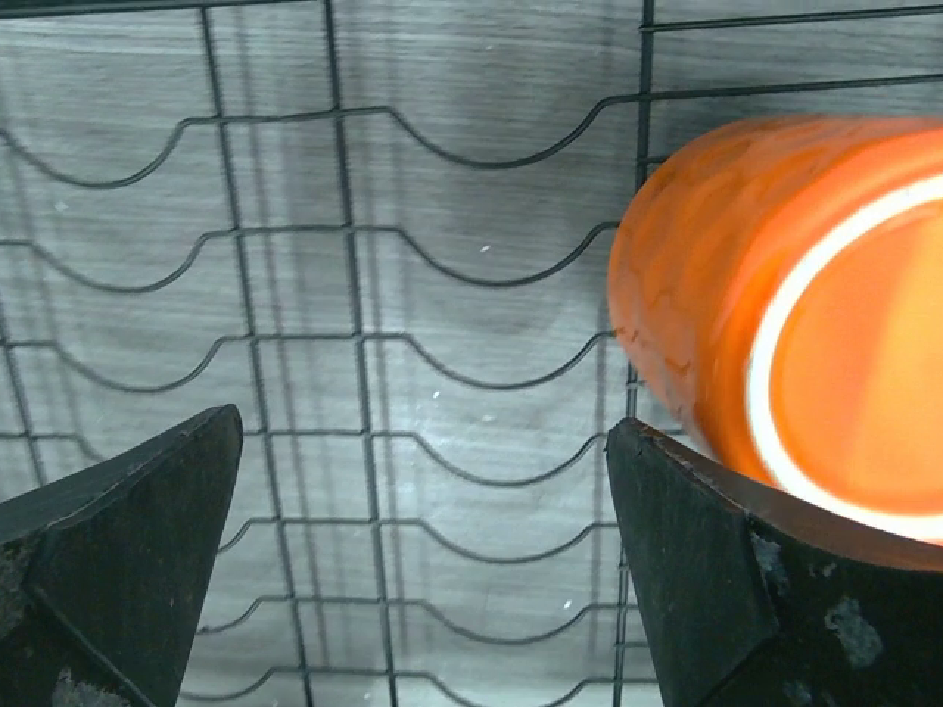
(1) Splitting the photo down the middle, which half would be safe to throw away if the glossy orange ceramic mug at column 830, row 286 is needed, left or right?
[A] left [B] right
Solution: A
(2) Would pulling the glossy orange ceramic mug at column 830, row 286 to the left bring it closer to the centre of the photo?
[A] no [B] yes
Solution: B
